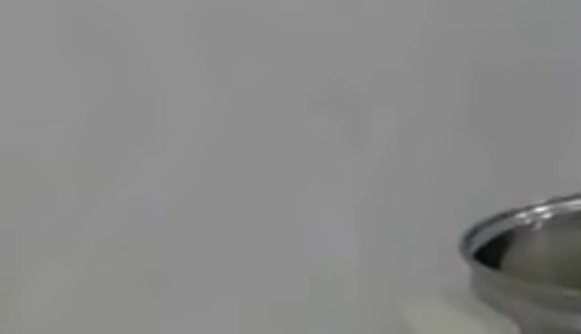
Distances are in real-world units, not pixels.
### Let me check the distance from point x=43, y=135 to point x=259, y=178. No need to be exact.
Approximately 19 centimeters

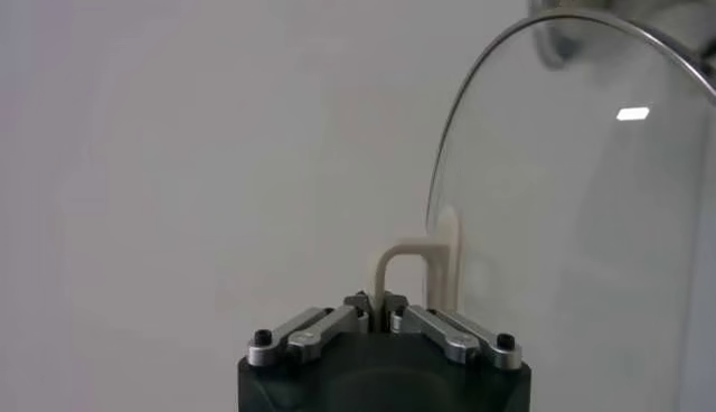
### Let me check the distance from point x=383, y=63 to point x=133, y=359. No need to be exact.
Approximately 60 centimeters

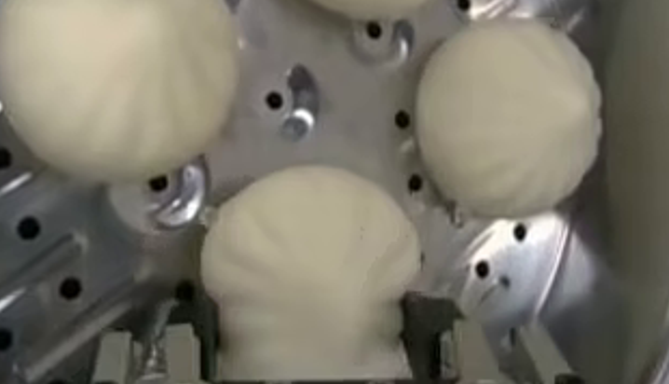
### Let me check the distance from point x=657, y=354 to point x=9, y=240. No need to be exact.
Approximately 21 centimeters

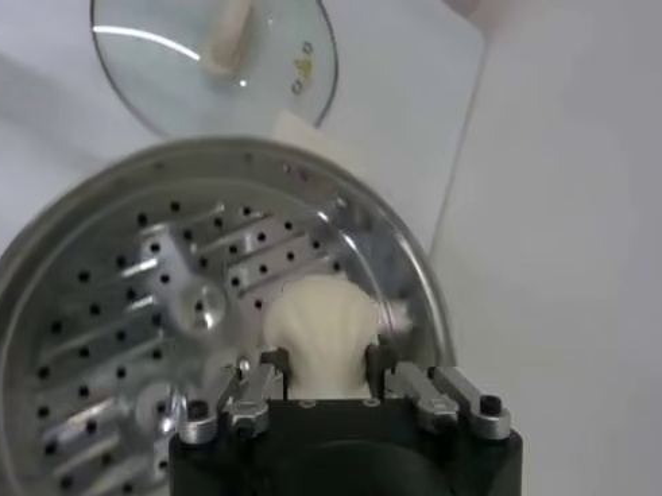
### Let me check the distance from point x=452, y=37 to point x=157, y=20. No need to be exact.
Approximately 42 centimeters

